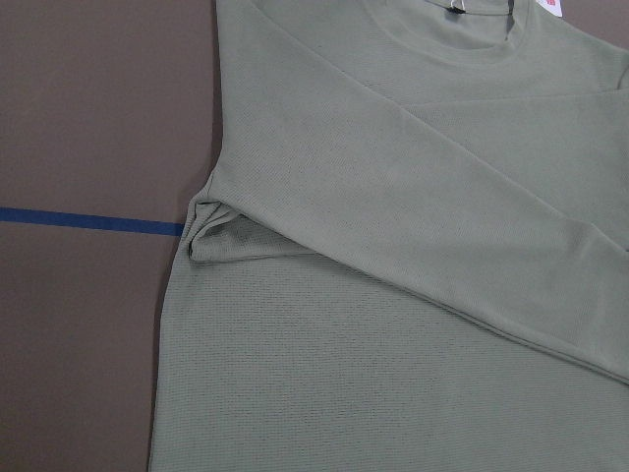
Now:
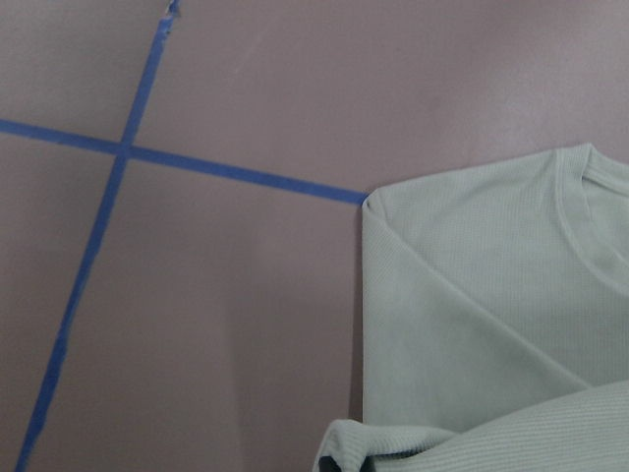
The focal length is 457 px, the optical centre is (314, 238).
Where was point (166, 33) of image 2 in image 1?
out of view
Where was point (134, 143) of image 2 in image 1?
out of view
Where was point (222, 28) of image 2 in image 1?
[7, 67]
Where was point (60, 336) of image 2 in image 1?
out of view
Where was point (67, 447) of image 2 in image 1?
out of view
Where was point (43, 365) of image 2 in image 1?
out of view
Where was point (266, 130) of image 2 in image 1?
[64, 168]
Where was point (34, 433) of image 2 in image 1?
out of view
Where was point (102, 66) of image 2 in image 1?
out of view
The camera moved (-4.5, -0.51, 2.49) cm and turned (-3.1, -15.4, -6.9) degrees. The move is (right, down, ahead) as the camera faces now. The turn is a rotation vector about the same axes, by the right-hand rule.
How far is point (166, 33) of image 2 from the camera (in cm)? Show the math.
In image 1: out of view, so can't triangulate
Depth ≈ 36.2 cm
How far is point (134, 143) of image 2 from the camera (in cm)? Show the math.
In image 1: out of view, so can't triangulate
Depth ≈ 34.2 cm
